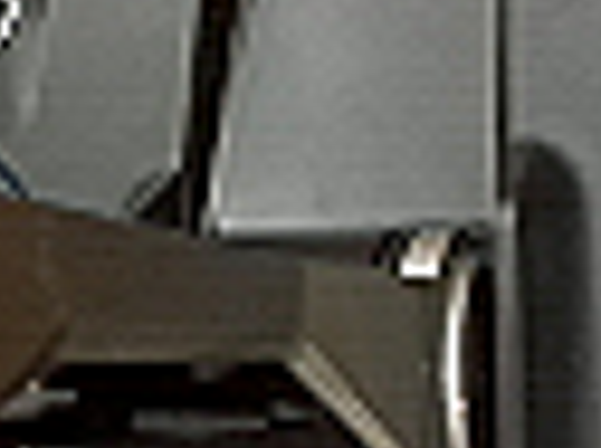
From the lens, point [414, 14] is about 517 millimeters away.
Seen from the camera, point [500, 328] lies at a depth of 377 millimeters.
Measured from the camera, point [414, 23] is 515 millimeters away.
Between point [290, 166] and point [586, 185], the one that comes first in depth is point [586, 185].
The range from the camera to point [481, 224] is 452 millimeters.
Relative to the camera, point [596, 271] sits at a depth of 401 millimeters.
